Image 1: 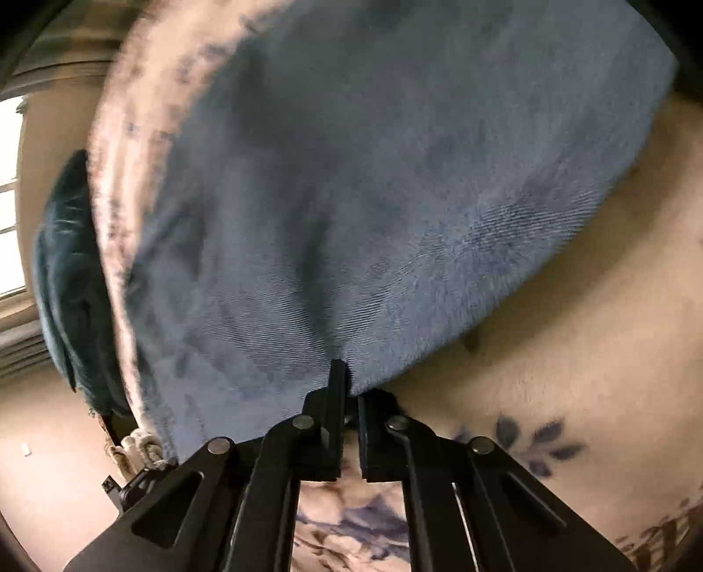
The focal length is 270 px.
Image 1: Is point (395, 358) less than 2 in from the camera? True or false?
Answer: False
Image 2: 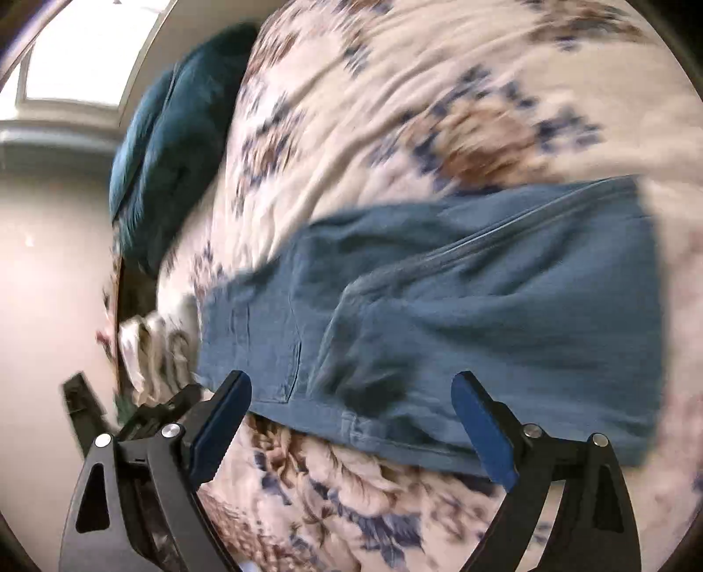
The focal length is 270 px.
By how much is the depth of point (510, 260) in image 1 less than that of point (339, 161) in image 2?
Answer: 10.5 in
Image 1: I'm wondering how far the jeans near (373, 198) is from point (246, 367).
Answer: ~4.4 in
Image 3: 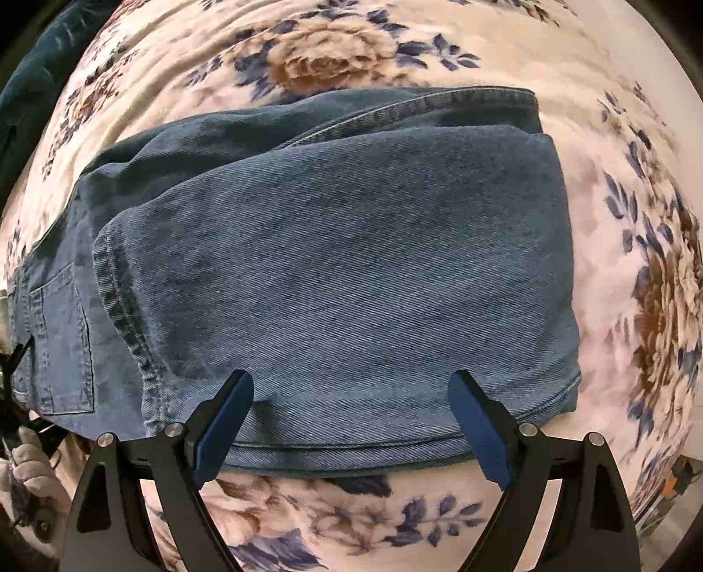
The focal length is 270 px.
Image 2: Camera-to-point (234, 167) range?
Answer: ~22.8 in
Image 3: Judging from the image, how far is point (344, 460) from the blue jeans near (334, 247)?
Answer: ~4.0 in
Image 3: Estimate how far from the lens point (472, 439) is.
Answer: ~3.2 in
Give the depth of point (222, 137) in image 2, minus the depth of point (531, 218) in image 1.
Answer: 24.1 in
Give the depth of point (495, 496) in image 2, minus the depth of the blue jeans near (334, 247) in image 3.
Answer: 1.9 in
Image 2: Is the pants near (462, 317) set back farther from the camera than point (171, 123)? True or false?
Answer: False
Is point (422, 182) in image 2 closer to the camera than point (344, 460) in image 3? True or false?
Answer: False
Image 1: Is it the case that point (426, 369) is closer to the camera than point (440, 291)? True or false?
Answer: False
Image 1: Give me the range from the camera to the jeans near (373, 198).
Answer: ~3.7 in
